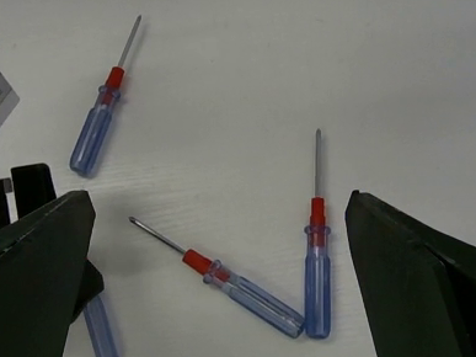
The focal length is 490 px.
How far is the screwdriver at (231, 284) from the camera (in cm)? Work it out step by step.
Physical span ≈ 15.8 cm
Edges: (129, 218), (301, 329)
Apparent span = √((301 - 129)² + (329 - 218)²) = 205 px
Depth = focal length × physical span / apparent span = 490 × 15.8 / 205 = 37.8 cm
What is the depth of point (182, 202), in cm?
40.1
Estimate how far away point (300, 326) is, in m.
0.347
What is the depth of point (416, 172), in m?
0.391
